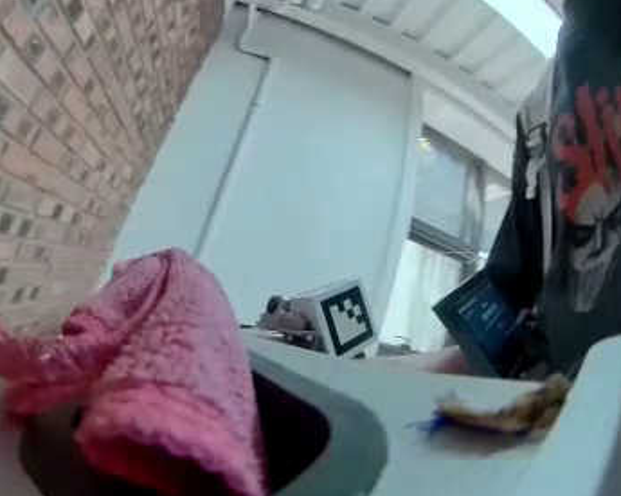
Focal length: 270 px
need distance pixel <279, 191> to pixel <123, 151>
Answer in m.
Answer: Roughly 0.767 metres
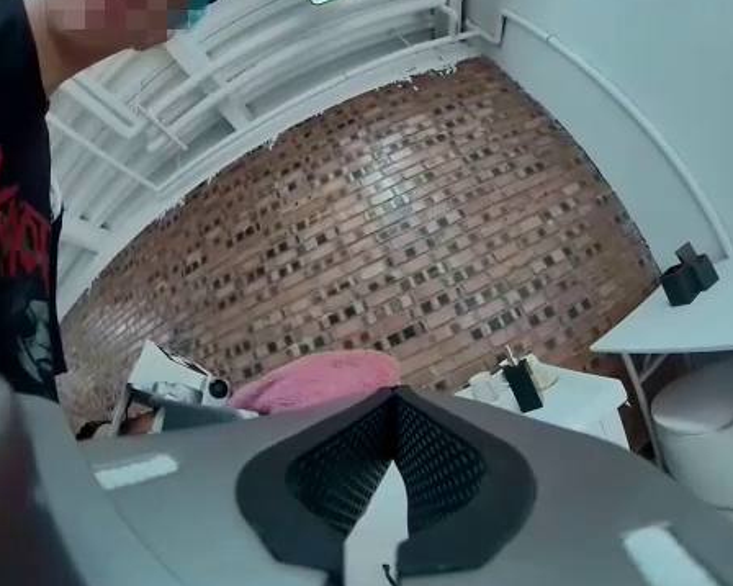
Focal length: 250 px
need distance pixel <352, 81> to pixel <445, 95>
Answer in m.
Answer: Roughly 0.585 metres
